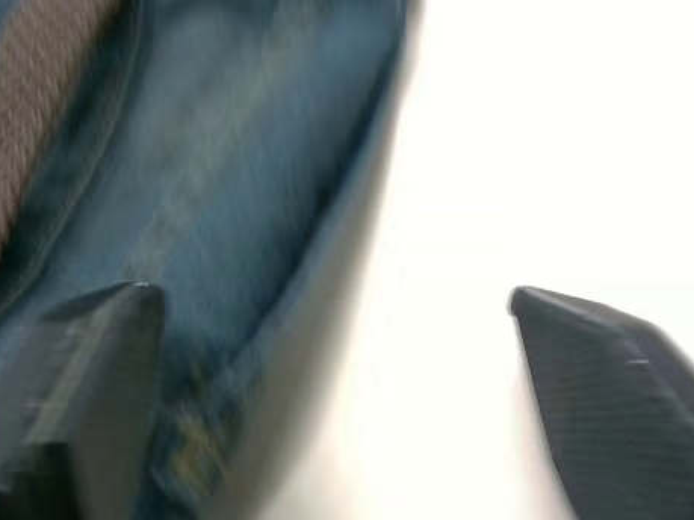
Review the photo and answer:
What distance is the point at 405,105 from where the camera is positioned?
144 millimetres

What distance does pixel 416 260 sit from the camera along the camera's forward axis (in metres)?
0.122

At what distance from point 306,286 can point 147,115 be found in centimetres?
6.2

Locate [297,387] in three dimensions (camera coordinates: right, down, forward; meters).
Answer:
(-0.010, 0.025, 0.114)

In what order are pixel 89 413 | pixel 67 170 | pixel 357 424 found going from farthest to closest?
pixel 67 170, pixel 357 424, pixel 89 413

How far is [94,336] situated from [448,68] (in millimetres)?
111

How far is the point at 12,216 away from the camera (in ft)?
0.414

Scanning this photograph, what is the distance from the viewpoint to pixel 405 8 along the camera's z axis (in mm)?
161

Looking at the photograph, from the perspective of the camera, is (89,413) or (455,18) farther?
(455,18)

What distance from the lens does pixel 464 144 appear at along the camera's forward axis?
0.442 ft

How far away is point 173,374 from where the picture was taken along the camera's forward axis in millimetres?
106

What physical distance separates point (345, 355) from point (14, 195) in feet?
0.269

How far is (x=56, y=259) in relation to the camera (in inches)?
4.98

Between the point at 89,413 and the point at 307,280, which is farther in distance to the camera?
the point at 307,280

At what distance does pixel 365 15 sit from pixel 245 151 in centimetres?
4.7

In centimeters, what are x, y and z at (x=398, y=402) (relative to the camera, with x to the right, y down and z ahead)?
(0.9, 2.6, 10.9)

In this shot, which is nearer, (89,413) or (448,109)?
(89,413)

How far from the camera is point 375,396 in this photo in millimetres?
111

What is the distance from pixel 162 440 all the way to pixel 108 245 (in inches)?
1.85

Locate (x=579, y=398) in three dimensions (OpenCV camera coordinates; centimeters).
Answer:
(3.1, 1.9, 8.1)

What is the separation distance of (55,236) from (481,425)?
0.099m

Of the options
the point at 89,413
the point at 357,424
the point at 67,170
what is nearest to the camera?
the point at 89,413

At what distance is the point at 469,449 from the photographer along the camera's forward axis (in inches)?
4.02
